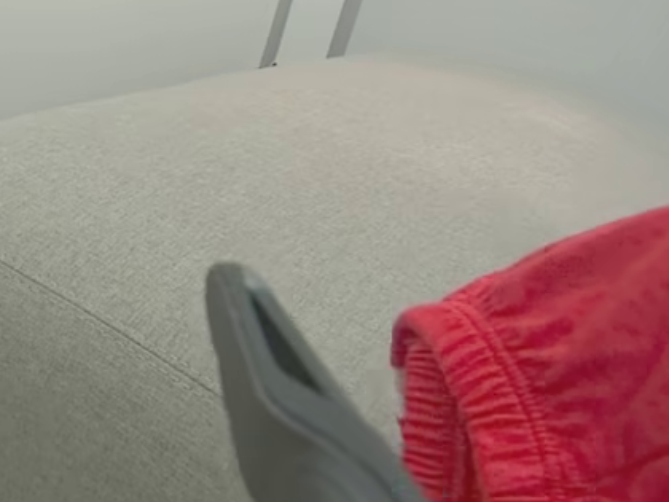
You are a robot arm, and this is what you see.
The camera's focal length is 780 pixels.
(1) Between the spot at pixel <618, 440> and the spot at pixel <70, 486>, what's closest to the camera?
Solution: spot at pixel <618, 440>
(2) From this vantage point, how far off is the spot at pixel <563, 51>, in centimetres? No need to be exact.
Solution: 136
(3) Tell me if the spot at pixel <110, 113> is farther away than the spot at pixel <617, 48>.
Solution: Nope
